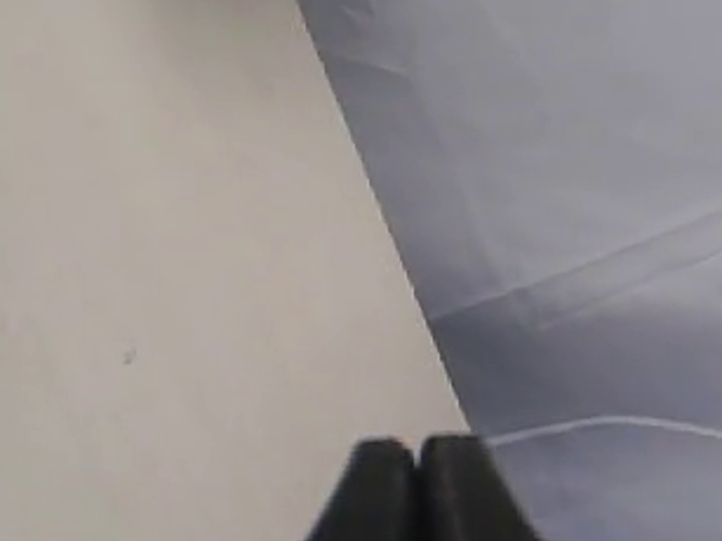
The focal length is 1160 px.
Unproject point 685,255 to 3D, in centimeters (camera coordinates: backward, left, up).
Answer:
(-79.6, -22.5, 1.1)

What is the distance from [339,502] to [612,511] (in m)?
0.820

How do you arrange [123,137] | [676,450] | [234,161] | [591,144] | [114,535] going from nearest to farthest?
[114,535] < [123,137] < [234,161] < [591,144] < [676,450]

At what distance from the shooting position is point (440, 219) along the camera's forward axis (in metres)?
0.833

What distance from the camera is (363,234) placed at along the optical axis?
2.209ft

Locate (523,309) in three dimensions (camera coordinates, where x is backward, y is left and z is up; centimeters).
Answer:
(-84.2, -11.8, -2.8)

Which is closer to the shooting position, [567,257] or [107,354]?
[107,354]

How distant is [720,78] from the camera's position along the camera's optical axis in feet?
2.457

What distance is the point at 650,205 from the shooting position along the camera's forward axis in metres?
0.790

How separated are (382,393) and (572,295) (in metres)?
0.246

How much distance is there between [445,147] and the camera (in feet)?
2.673

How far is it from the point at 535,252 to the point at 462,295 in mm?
64

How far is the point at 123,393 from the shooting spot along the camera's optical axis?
41.0cm

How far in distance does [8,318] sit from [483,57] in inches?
19.33

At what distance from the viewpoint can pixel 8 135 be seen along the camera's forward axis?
1.273 ft

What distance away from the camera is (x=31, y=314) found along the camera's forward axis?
0.375 meters

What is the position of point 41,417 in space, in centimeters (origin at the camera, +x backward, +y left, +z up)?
(-36.6, 9.8, -4.5)

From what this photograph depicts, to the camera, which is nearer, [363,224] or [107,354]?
[107,354]

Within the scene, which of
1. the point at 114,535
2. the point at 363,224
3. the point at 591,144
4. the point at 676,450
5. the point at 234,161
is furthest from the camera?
the point at 676,450

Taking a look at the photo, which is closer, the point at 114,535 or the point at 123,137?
the point at 114,535

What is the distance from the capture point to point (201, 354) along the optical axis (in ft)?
1.530

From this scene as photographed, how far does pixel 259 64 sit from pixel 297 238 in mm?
95

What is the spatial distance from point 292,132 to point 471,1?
8.70 inches
